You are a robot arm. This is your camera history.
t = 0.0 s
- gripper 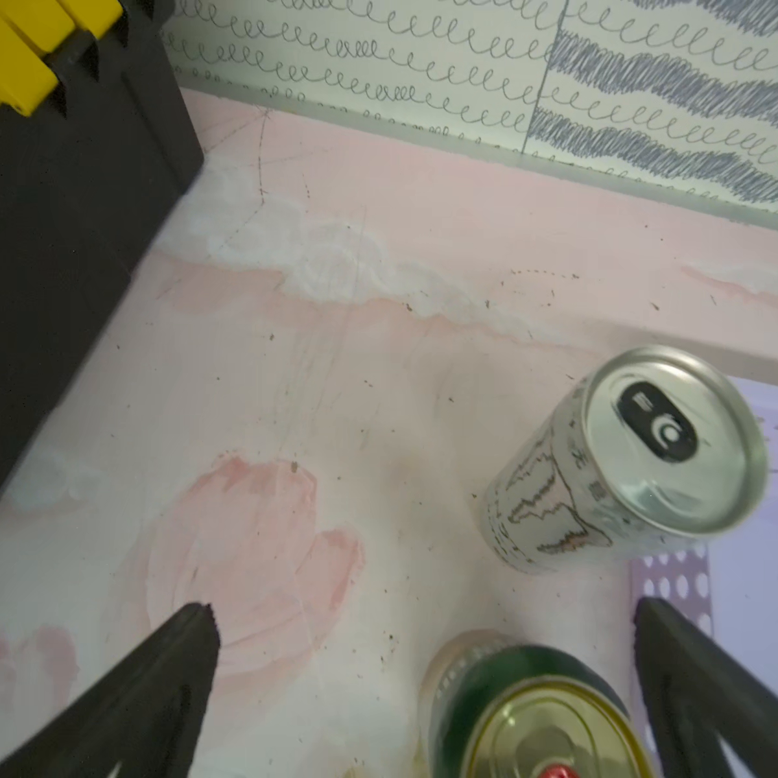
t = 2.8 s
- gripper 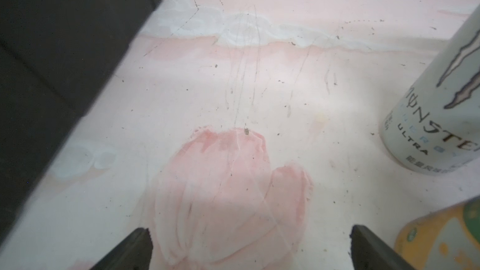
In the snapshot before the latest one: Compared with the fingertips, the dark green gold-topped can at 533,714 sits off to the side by 3.1 cm right.
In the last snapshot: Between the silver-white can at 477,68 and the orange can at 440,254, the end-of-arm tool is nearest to the orange can.
